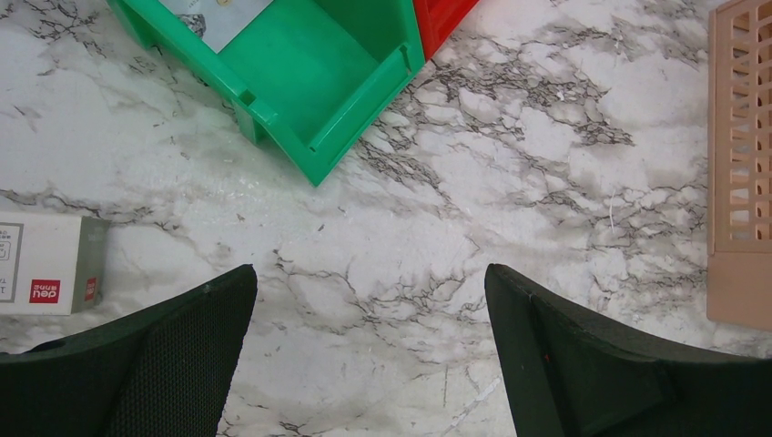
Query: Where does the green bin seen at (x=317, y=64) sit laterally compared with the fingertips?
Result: Left by 4.4 cm.
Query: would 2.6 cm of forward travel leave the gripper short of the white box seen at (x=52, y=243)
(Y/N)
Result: Y.
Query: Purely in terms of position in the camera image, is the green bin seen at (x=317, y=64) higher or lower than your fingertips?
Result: Higher.
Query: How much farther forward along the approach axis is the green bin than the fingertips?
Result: Approx. 19.2 cm.
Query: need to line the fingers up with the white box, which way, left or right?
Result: Left.
